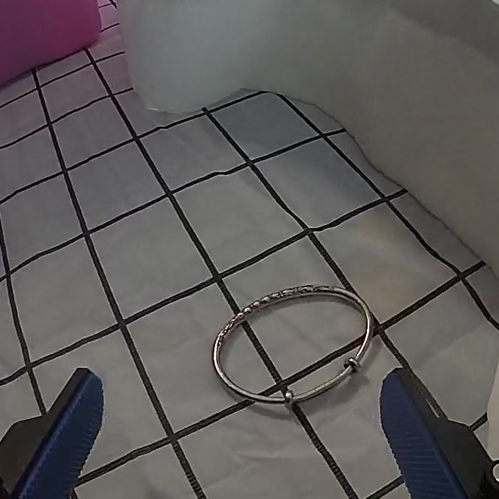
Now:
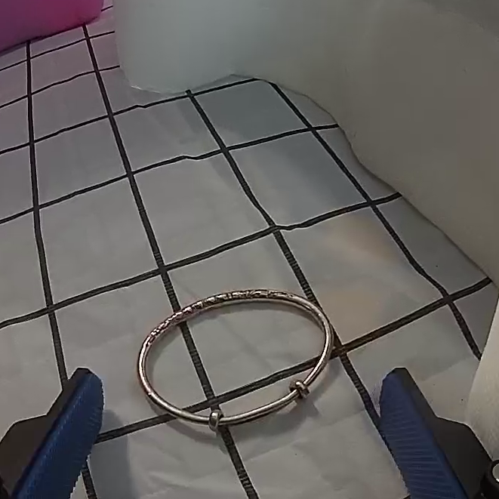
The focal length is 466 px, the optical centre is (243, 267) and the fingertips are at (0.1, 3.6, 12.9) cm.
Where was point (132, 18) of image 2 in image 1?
[146, 47]
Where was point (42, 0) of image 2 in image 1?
[44, 30]
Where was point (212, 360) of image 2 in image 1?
[274, 350]
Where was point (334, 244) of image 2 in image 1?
[361, 239]
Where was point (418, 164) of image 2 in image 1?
[423, 163]
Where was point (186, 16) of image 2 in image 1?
[200, 42]
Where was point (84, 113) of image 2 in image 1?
[110, 138]
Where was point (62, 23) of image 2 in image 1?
[65, 49]
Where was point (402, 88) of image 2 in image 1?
[405, 98]
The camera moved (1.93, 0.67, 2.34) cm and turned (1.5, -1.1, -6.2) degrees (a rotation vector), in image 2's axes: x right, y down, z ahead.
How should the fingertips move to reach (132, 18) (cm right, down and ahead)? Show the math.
Same point in image 1: (146, 47)
Lens distortion: too large to triangulate
Depth by eye ≈ 19.0 cm
Right of the camera ≈ -5.2 cm
Down from the camera ≈ -11.6 cm
Offset = (right, down, depth) − fingertips = (-5.2, -11.6, 19.0) − (0.1, 3.6, 12.9) = (-5.3, -15.2, 6.1) cm
Between the fingers? no
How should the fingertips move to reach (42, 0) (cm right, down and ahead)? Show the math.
Same point in image 1: (44, 30)
Lens distortion: too large to triangulate
Depth by eye ≈ 23.6 cm
Right of the camera ≈ -12.6 cm
Down from the camera ≈ -16.7 cm
Offset = (right, down, depth) − fingertips = (-12.6, -16.7, 23.6) − (0.1, 3.6, 12.9) = (-12.7, -20.3, 10.7) cm
Between the fingers? no
